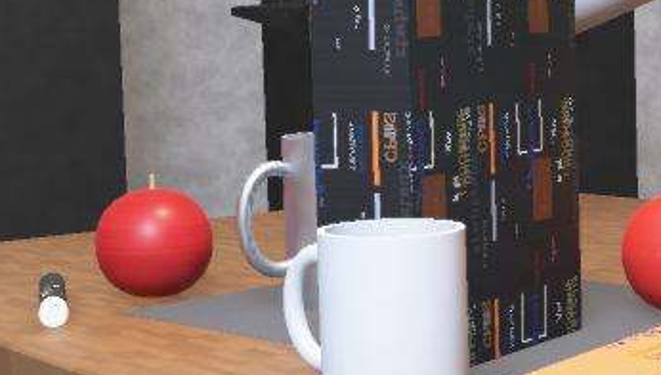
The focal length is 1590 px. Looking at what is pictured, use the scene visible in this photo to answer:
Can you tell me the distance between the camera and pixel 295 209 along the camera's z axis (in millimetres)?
1012

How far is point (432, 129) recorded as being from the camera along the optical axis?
0.790 m

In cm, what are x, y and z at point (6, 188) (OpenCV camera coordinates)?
(-57.6, 0.1, 287.7)

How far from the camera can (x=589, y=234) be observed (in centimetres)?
132.1

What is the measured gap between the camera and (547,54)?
87.2 cm

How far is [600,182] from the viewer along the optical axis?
248.4cm

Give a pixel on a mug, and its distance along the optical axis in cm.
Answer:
[386,328], 68.3 cm

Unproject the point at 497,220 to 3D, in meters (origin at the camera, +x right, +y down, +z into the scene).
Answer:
(0.089, 0.018, 0.839)

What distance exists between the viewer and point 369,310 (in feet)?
2.243

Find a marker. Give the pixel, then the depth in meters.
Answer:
(52, 299), 0.990 meters

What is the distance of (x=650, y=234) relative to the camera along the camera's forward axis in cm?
92.1

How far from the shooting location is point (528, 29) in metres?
0.856

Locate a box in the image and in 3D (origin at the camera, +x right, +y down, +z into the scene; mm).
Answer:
(455, 102), at (64, -43, 805)
